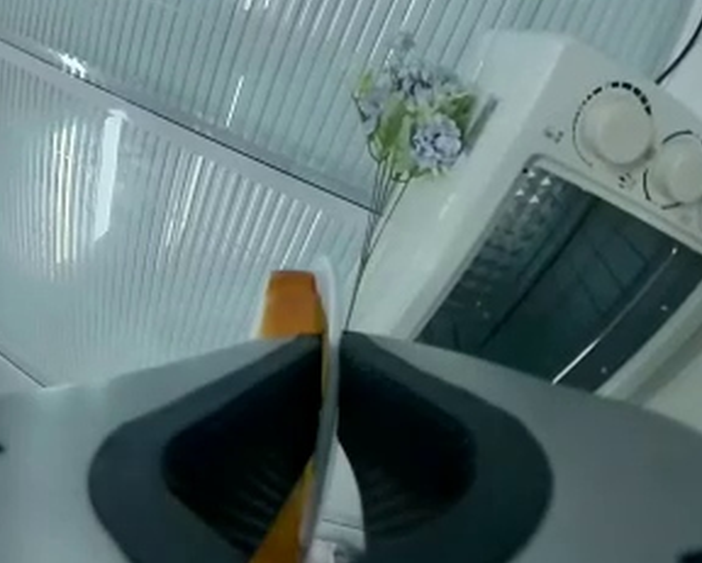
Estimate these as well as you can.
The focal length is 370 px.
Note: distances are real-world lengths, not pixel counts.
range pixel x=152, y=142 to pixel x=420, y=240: 52.1 centimeters
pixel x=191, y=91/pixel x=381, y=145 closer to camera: Pixel x=381, y=145
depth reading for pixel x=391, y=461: 9.5 centimeters
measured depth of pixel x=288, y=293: 12.7 centimeters
